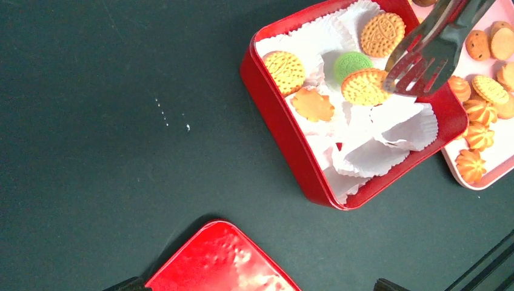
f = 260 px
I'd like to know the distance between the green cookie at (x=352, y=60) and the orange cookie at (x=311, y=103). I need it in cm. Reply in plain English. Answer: As the crow flies, the green cookie at (x=352, y=60) to the orange cookie at (x=311, y=103) is 6.9 centimeters.
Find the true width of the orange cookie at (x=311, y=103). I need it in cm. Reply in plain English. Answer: The orange cookie at (x=311, y=103) is roughly 2.8 centimeters across.
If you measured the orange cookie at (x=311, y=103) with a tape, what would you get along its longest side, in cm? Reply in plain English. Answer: Judging from the image, the orange cookie at (x=311, y=103) is about 4.5 centimeters long.
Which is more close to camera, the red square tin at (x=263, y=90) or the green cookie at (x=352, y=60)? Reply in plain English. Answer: Depth-wise, of the red square tin at (x=263, y=90) and the green cookie at (x=352, y=60), the nearer is the red square tin.
